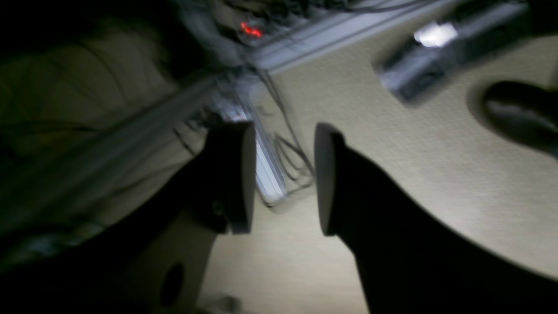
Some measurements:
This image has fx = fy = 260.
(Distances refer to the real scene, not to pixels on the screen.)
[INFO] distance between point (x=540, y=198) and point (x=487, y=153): 0.20m
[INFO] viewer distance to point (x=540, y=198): 0.64m
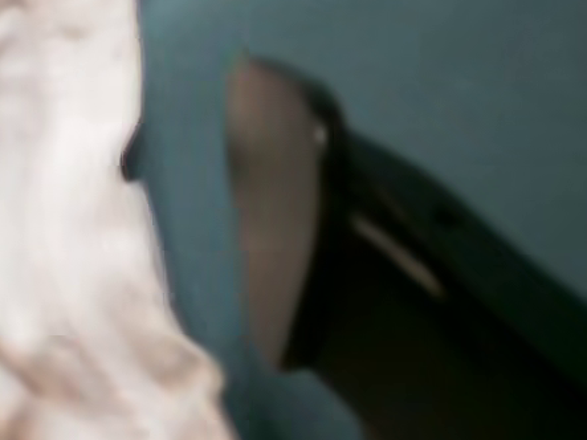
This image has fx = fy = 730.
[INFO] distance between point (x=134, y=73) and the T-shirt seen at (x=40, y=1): 0.03m
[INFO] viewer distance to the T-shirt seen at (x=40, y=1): 0.17m
